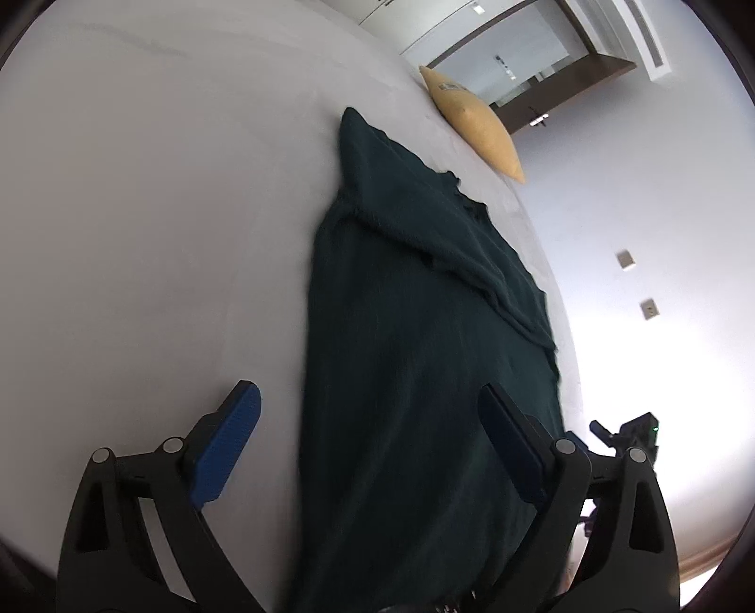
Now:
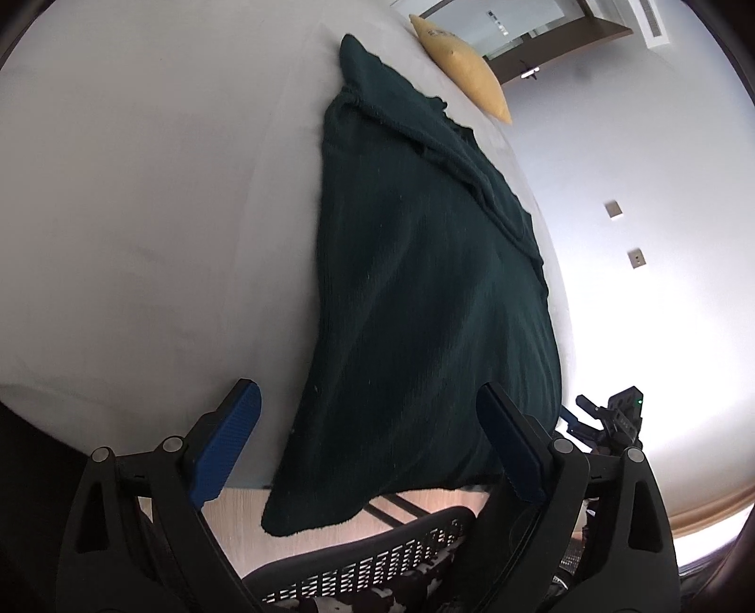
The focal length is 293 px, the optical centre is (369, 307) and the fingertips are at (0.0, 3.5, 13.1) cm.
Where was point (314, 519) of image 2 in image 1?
out of view
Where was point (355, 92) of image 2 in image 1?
[354, 200]
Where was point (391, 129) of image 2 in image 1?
[396, 241]
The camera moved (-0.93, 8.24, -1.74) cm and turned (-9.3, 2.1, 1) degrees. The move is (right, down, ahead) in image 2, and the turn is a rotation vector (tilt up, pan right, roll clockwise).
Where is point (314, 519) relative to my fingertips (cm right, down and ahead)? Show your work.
Match in image 1: out of view, so can't triangulate
Estimated depth ≈ 11.9 cm
Right of the camera ≈ -2.8 cm
Down from the camera ≈ 10.8 cm
From the fingertips = (right, down, depth) - fingertips = (-2.8, 10.8, 11.9) - (0.0, 3.5, 13.1) = (-2.8, 7.3, -1.2) cm
Between the fingers? no
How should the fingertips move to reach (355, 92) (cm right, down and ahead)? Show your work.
Match in image 1: (354, 200)
Lens distortion: too large to triangulate
Estimated depth ≈ 22.9 cm
Right of the camera ≈ -1.4 cm
Down from the camera ≈ -20.9 cm
From the fingertips = (right, down, depth) - fingertips = (-1.4, -20.9, 22.9) - (0.0, 3.5, 13.1) = (-1.4, -24.4, 9.8) cm
Between the fingers? no
